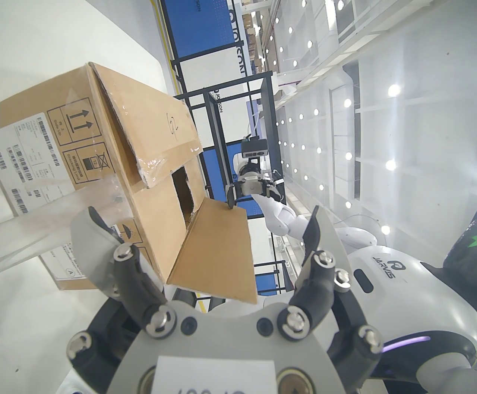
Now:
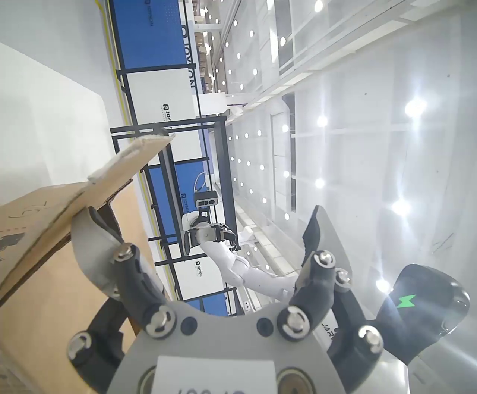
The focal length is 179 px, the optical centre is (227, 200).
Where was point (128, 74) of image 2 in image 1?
[181, 63]
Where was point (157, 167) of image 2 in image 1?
[211, 149]
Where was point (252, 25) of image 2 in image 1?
out of view
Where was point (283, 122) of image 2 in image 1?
[345, 97]
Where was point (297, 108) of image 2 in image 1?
[362, 78]
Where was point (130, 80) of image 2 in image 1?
[183, 68]
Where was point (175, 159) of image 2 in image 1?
[226, 140]
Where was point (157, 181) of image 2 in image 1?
[210, 164]
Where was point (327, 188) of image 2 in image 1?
[400, 171]
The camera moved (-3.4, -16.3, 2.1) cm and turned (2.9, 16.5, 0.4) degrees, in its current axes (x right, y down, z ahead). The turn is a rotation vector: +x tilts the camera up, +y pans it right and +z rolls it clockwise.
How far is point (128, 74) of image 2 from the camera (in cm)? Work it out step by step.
Same point in image 1: (181, 63)
Lens distortion: too large to triangulate
Depth ≈ 248.4 cm
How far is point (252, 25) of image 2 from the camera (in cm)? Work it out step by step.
Same point in image 1: out of view, so can't triangulate
Depth ≈ 479.9 cm
